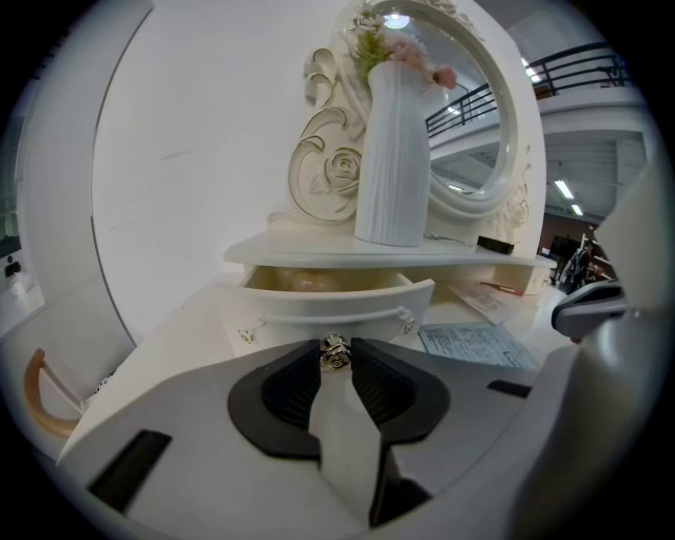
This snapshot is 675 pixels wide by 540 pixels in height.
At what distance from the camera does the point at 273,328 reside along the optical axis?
3.98 inches

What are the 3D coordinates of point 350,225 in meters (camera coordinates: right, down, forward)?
(0.023, -0.067, 0.248)

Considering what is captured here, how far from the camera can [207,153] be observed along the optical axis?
190 millimetres

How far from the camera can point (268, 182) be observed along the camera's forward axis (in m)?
0.21

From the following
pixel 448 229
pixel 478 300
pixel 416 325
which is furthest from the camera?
pixel 448 229

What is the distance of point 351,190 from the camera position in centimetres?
21.9

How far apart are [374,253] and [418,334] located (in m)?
0.11

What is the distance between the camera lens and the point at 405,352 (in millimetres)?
76

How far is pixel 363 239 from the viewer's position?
187mm

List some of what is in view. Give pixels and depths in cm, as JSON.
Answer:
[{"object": "curved cream drawer", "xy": [332, 297], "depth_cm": 10.0}, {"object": "fluted matt white vase", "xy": [392, 169], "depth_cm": 14.4}, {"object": "paper leaflet", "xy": [475, 344], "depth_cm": 13.4}]

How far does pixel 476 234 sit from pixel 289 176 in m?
0.40

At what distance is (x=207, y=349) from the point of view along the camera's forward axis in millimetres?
119

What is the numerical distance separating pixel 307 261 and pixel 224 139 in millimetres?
267

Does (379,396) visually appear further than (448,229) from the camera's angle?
No

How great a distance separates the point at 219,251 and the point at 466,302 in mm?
423

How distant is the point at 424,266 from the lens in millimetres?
146

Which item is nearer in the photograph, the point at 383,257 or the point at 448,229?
the point at 383,257

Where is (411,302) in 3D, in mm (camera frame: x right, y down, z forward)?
(59, 28, 117)
